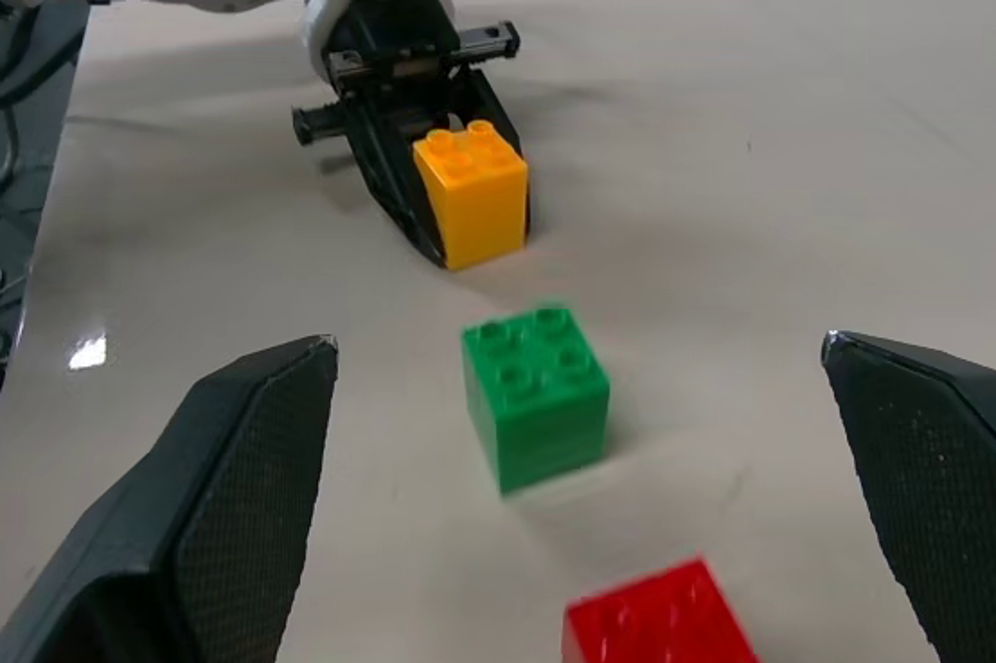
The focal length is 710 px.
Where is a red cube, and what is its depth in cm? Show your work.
Pixel: (669, 649)
Edges: (563, 635), (745, 635)
Span in pixels = 745 - 563 = 182 px
Real span: about 3.5 cm
Depth = focal length * real span / span in pixels = 710 * 3.5 / 182 = 13.7 cm
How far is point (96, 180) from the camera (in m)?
0.313
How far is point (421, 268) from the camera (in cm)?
27.0
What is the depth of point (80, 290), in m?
0.267
